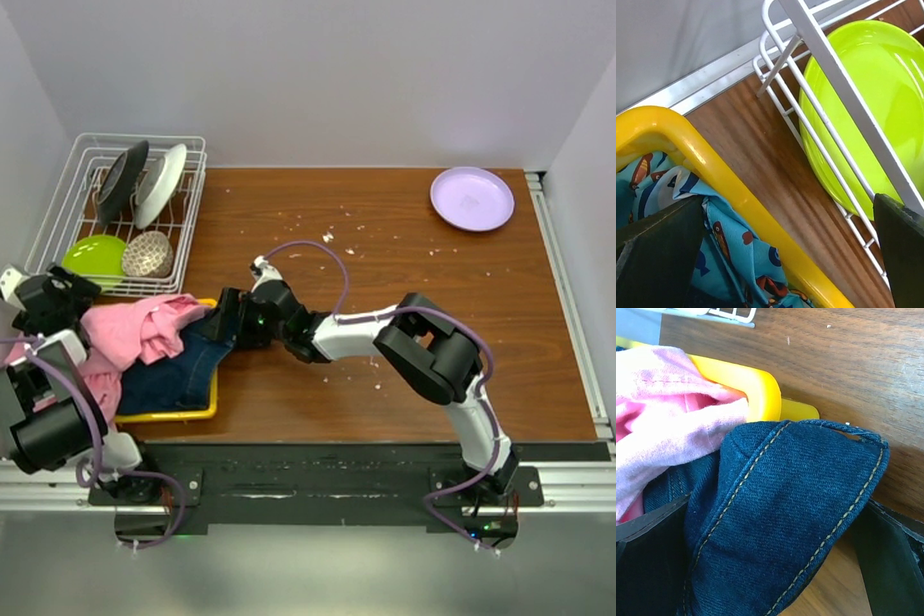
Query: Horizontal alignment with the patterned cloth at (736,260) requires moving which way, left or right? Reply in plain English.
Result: From the hand's current position, the patterned cloth at (736,260) is to the left.
